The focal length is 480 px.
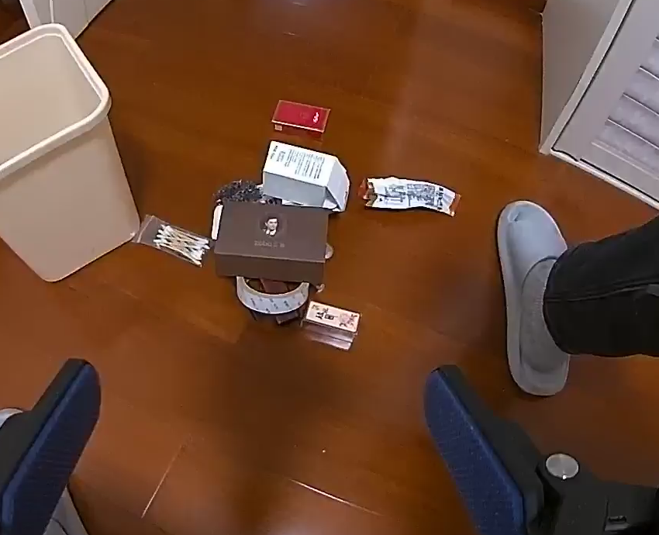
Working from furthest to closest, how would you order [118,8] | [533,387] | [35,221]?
[118,8] > [533,387] > [35,221]

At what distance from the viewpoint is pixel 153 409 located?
0.542m

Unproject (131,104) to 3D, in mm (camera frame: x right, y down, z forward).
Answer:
(-352, -295, 770)

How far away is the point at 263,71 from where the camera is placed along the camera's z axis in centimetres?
83.4

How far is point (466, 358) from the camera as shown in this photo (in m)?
0.616

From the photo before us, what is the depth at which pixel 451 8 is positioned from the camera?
1014 millimetres

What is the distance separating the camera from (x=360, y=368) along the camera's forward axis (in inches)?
23.45

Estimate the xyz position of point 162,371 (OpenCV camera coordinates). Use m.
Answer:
(-0.207, 0.133, 0.567)

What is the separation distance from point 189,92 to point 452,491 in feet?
2.507

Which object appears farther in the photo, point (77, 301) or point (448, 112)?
point (448, 112)

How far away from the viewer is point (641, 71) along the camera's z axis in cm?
59.9

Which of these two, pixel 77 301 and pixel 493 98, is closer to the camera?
pixel 77 301

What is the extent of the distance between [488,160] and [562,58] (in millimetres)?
288

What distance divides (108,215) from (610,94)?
2.610ft

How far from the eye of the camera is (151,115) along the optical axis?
76.2 cm

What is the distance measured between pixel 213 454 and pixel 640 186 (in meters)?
0.860

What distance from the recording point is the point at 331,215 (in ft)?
2.287

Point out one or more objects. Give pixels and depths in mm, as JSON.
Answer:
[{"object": "crumpled wrapper", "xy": [408, 195], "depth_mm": 678}, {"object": "empty beige bin", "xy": [33, 157], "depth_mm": 402}, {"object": "white box", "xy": [303, 174], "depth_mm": 591}, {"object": "brown box", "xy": [272, 243], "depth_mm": 576}, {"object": "red packet", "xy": [301, 118], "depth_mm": 762}, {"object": "small pink box", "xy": [332, 318], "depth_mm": 596}]
